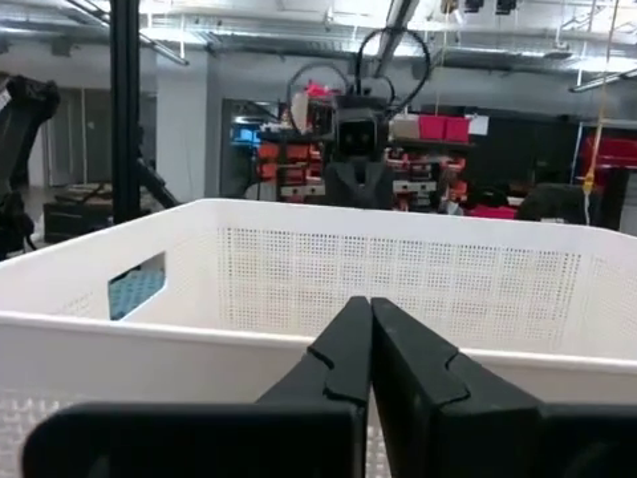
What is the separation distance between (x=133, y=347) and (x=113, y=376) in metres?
0.012

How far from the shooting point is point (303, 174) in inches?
94.91

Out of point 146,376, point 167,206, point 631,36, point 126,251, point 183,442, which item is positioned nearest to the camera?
point 183,442

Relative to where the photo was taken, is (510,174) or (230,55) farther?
(230,55)

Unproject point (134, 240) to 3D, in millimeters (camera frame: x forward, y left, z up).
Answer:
(252, 108, -1)

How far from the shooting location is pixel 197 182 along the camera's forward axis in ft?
17.430

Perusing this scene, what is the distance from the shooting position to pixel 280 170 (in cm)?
250.4

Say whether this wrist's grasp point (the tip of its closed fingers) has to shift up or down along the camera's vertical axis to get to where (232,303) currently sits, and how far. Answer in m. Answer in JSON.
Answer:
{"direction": "down", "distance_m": 0.040}

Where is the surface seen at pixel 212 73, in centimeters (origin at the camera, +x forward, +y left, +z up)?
(514.6, 126.2, 197.7)

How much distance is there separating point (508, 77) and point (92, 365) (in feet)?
17.232

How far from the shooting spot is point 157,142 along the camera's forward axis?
5274mm

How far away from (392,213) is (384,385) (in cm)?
31.0

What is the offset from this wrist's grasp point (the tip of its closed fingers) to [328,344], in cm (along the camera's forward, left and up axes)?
(-3.3, 1.0, 0.1)

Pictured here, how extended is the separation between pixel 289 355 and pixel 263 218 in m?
0.282

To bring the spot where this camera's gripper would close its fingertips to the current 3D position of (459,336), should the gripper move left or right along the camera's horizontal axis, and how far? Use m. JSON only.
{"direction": "right", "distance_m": 0.117}

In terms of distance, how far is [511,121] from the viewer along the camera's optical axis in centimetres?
402.3

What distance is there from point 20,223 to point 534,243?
2.691 ft

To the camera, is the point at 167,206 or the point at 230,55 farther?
the point at 230,55

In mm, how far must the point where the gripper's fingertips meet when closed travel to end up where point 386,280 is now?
286

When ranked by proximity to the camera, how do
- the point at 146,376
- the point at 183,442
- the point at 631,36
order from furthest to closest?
the point at 631,36
the point at 146,376
the point at 183,442

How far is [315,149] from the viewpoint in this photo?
2364mm

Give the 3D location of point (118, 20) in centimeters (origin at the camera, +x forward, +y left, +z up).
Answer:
(66.4, 30.9, 33.7)

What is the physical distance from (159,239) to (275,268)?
0.434 feet

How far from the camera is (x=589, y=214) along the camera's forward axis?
2.356 m

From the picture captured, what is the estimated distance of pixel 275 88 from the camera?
16.910 ft

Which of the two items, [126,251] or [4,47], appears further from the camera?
[4,47]

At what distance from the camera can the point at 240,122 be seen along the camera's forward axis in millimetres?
5219
